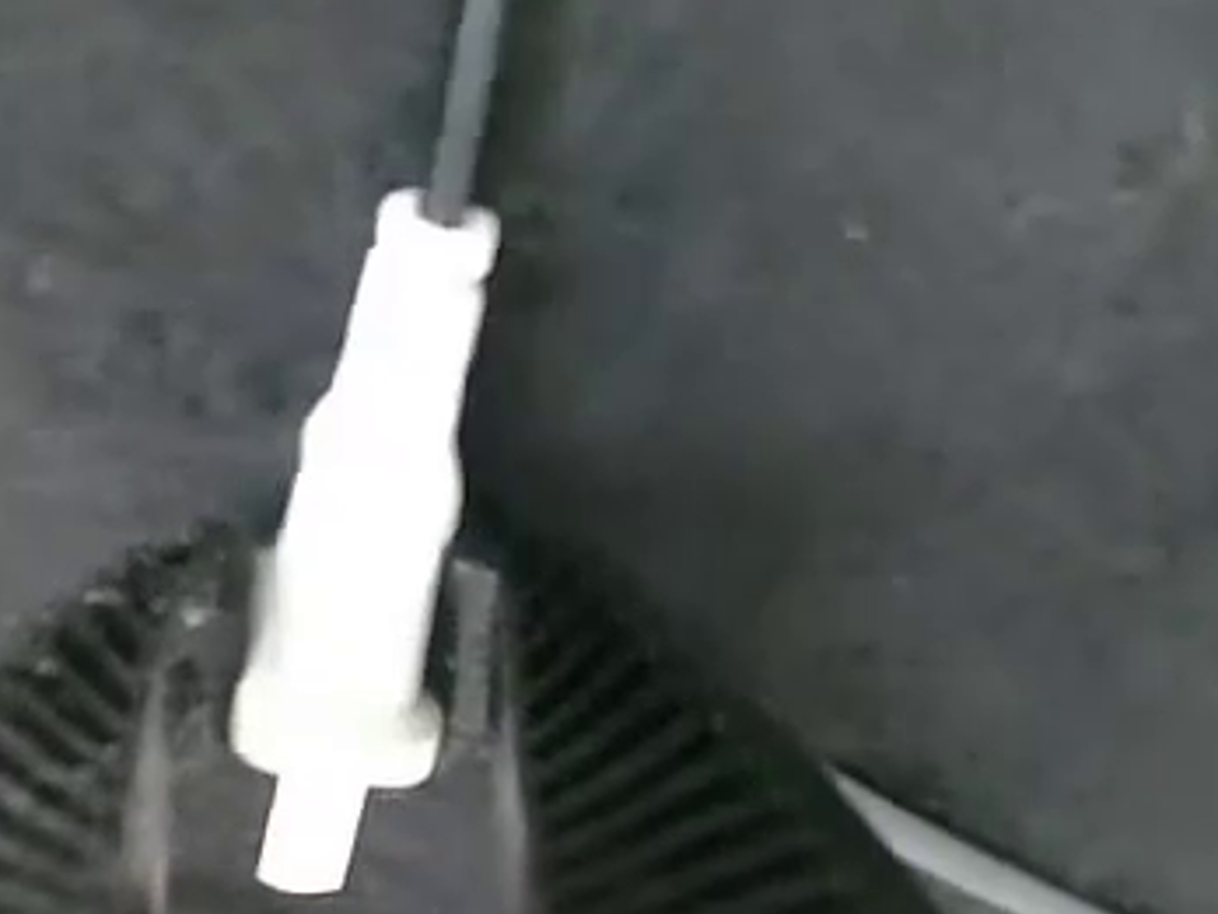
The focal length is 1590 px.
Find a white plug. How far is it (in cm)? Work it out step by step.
Pixel: (330, 709)
Edge pixels: (281, 534), (444, 553)
Apparent span = sqrt((444 - 281)^2 + (553 - 534)^2) = 164 px
Physical span ≈ 1.2 cm
Depth = focal length * physical span / apparent span = 1590 * 1.2 / 164 = 11.6 cm
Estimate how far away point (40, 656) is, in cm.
10.6
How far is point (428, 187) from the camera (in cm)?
10.4
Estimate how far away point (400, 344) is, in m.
0.105
